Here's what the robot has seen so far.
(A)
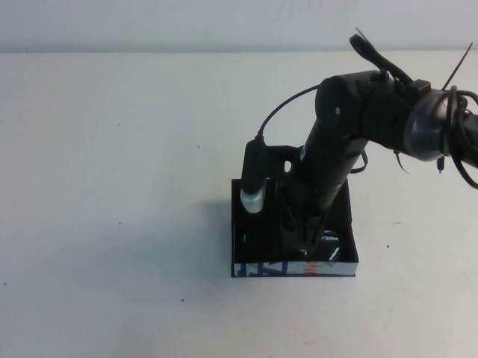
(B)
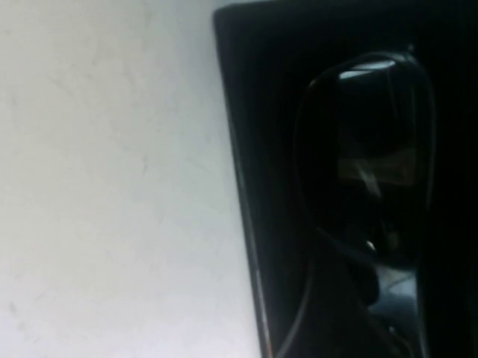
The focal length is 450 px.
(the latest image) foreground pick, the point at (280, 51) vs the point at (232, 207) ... The point at (280, 51)
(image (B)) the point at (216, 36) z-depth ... 15 cm
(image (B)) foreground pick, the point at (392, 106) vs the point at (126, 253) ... The point at (392, 106)
